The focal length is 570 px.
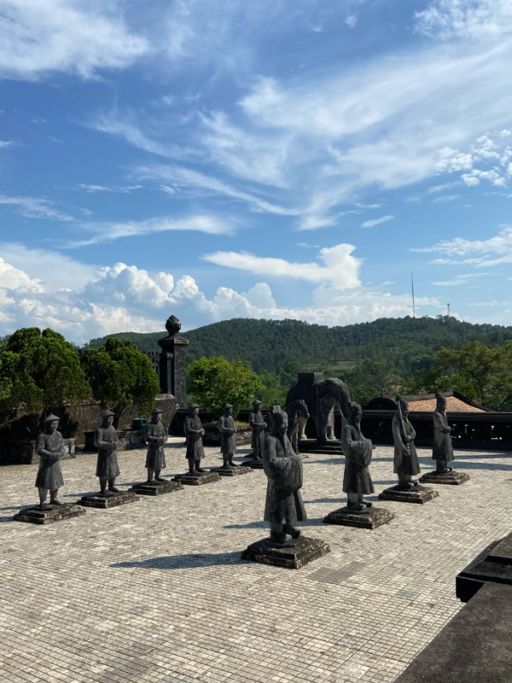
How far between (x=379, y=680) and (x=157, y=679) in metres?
1.98

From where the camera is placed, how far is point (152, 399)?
902 inches

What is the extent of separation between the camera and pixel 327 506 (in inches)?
463

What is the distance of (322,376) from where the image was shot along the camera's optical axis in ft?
66.7

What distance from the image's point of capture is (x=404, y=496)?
11.9 meters

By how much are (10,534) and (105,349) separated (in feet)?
42.4

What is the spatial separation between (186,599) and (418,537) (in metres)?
4.23

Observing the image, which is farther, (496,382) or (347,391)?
(496,382)

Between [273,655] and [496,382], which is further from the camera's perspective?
[496,382]

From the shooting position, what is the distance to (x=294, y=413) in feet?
54.9

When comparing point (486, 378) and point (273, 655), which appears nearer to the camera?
point (273, 655)

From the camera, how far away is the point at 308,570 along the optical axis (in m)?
7.90

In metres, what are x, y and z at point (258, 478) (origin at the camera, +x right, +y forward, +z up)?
(0.06, 15.60, -3.76)

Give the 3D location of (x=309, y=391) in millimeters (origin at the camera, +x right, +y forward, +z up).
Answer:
(1891, 20141, -1770)

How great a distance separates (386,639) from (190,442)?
33.0 ft

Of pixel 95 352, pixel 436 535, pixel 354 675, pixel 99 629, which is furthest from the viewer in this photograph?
pixel 95 352

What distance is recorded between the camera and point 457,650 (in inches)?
106

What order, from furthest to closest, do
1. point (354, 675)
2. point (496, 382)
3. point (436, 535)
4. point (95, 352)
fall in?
point (496, 382)
point (95, 352)
point (436, 535)
point (354, 675)

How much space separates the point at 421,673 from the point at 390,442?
19581 millimetres

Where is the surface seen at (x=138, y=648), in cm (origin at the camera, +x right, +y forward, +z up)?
(-119, 576, -311)

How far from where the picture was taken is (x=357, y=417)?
10578mm

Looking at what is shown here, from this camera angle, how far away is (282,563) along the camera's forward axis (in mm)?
8086

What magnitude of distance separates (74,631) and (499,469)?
41.8ft
